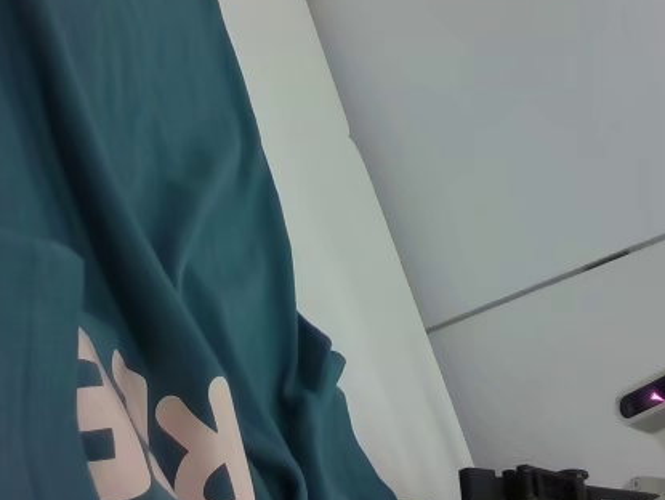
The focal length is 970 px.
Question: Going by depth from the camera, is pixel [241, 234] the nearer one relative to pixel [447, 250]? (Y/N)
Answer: Y

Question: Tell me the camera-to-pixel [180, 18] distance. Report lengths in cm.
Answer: Around 57.6 cm

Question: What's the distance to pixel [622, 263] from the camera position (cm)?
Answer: Around 89.3 cm

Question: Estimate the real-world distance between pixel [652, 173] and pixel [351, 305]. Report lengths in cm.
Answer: Around 36.5 cm

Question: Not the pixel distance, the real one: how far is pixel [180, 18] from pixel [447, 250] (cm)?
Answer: Around 44.5 cm

